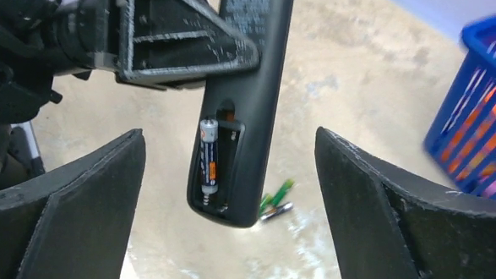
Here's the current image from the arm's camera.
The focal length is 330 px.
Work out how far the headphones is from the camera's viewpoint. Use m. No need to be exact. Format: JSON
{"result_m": null}
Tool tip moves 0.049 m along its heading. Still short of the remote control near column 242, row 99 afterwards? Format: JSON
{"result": false}
